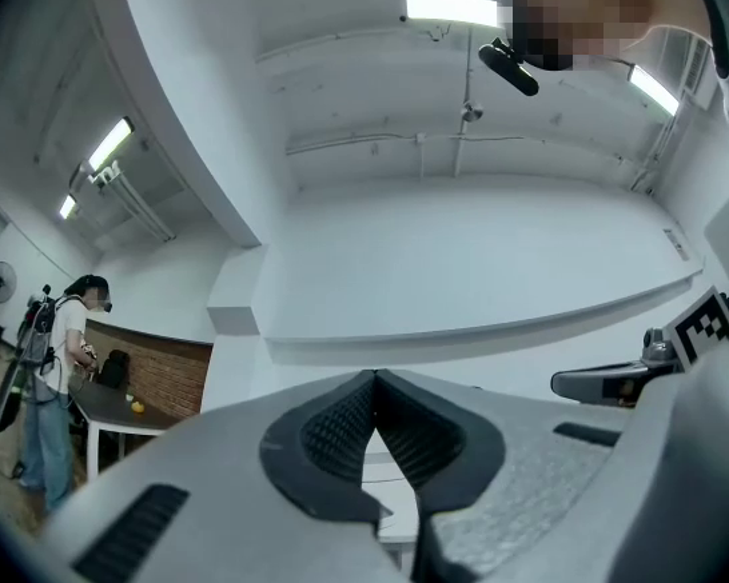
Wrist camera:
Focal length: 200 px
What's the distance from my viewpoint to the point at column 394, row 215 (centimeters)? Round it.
161 centimeters
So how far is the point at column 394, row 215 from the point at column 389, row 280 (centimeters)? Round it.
65 centimeters
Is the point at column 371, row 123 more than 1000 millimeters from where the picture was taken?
yes
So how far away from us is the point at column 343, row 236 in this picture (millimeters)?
1575 millimeters
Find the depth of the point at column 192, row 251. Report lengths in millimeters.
1956 millimeters
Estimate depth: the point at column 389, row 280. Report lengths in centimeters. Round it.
131 centimeters
